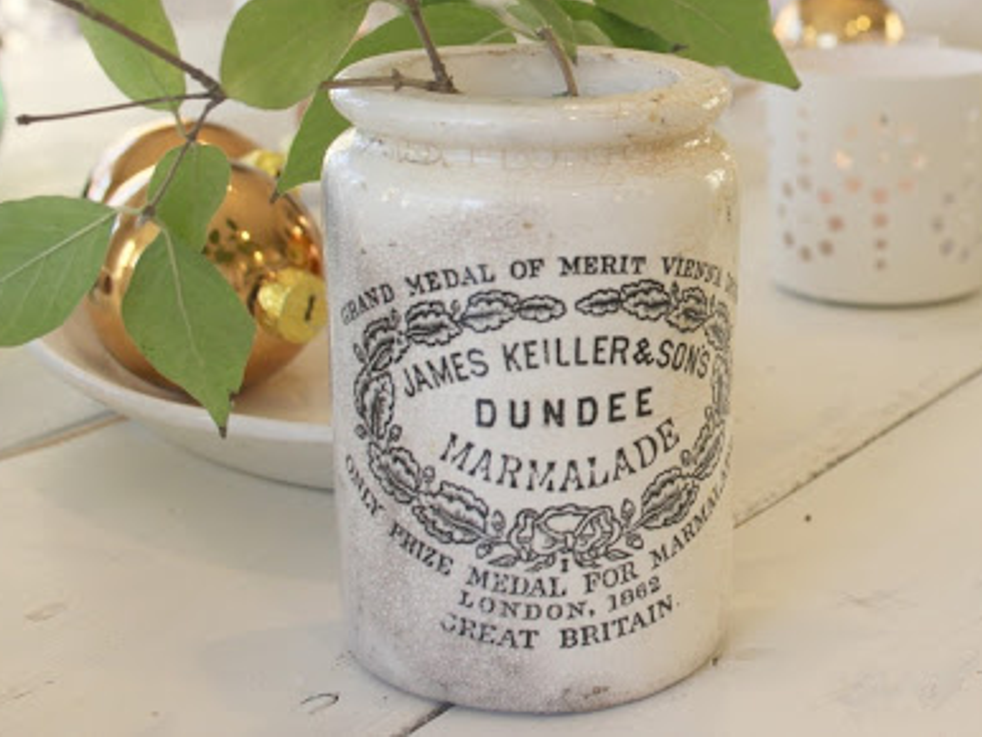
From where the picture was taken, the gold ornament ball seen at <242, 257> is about 0.683 m away.
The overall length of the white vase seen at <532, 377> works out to 0.138 m.
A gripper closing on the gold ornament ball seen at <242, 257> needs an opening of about 0.059 m.
